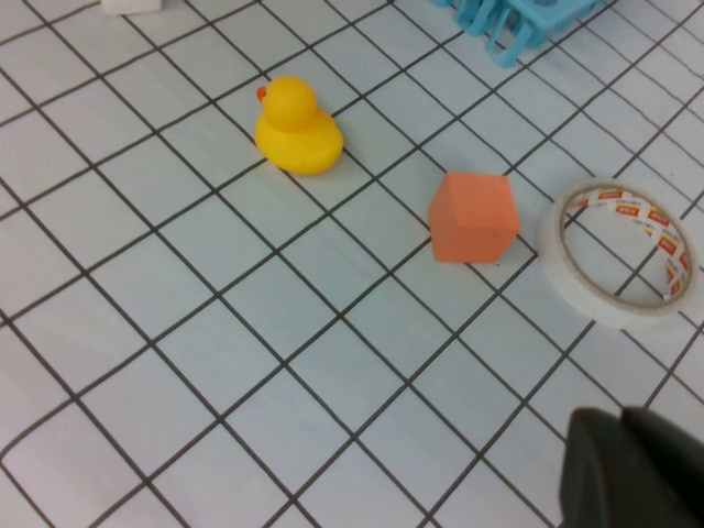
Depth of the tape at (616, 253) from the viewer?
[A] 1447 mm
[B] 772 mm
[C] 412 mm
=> [C] 412 mm
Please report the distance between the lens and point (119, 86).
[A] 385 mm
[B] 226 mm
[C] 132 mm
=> [A] 385 mm
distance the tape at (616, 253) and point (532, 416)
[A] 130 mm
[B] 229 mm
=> [A] 130 mm
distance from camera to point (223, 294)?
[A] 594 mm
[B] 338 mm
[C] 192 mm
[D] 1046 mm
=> [B] 338 mm
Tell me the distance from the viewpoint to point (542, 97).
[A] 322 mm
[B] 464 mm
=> [B] 464 mm
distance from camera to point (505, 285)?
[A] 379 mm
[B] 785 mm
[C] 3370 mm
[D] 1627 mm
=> [A] 379 mm
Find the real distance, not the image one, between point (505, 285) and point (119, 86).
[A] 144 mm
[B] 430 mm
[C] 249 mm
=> [C] 249 mm
